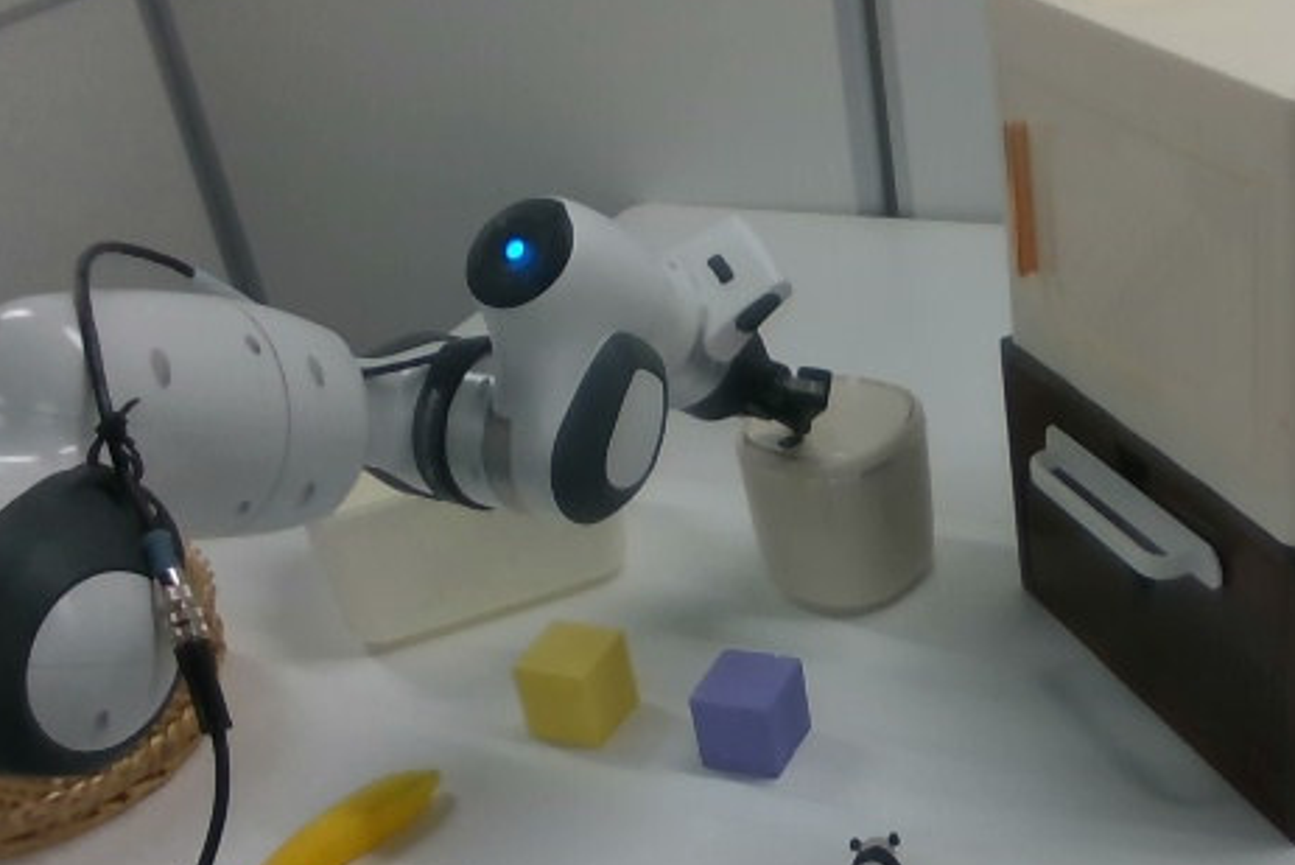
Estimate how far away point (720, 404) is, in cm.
111.1
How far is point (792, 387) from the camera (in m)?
1.15
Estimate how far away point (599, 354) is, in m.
0.96
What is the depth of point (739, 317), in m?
1.05
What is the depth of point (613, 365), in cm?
96.0
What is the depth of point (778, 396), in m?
1.15
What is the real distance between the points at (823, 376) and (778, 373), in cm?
3.1
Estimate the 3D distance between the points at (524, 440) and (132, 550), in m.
0.34
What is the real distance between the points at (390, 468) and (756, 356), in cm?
25.3
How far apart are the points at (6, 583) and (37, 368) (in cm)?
11.3
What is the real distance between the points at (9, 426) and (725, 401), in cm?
51.2
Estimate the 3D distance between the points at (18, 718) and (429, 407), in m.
0.41
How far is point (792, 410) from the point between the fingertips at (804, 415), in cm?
5.2
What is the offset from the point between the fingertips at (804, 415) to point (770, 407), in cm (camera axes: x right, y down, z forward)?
-2.1, 0.3, -8.3
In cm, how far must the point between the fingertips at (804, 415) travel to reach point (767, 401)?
9.0
